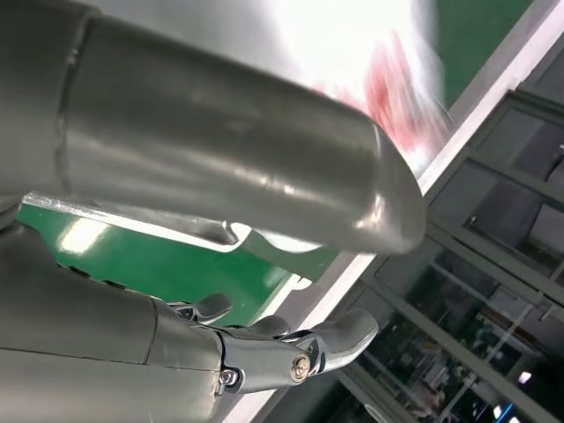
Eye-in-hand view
Operator: What's the distance to the point at [487, 200] from the camera position, in feet? Format: JSON
Robot: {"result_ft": 9.3}
Operator: depth from camera for the point at [527, 103]
(Unit: feet) Format: JSON
Robot: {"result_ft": 9.3}
Operator: distance from camera to the point at [477, 343], in feet? Format: JSON
Robot: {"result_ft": 8.4}
Operator: How much farther from the camera is the point at [382, 268] than the point at [508, 324], in feet? Format: JSON
Robot: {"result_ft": 1.6}
Operator: distance from camera to the point at [557, 82], in feet? Format: JSON
Robot: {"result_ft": 9.1}
Operator: Depth of the point at [530, 334] from the viewer, in feet? Format: JSON
Robot: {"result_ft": 8.0}
Operator: distance from the point at [487, 200] to the point at [557, 82], in feet? Format: JSON
Robot: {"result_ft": 3.2}
